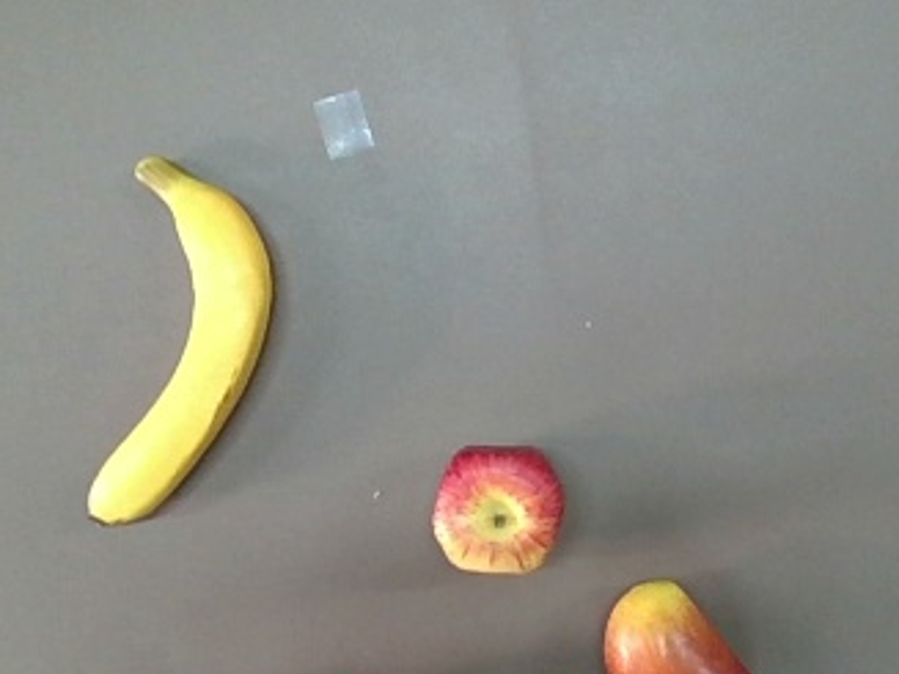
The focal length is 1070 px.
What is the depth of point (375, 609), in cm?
59.0
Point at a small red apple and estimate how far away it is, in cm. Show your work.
Pixel: (498, 502)
Endpoints: (435, 510), (562, 510)
Span in the image = 562 - 435 = 127 px
Physical span ≈ 6.1 cm
Distance from the camera = focal length · physical span / span in the image = 1070 · 6.1 / 127 = 51.4 cm
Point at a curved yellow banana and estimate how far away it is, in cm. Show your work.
Pixel: (163, 447)
Endpoints: (165, 498), (210, 185)
Span in the image = √((210 - 165)² + (498 - 185)²) = 316 px
Physical span ≈ 16.0 cm
Distance from the camera = focal length · physical span / span in the image = 1070 · 16.0 / 316 = 54.2 cm
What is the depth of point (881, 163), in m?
0.535
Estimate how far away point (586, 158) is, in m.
0.540
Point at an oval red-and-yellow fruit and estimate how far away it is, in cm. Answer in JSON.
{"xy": [677, 672], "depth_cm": 54.1}
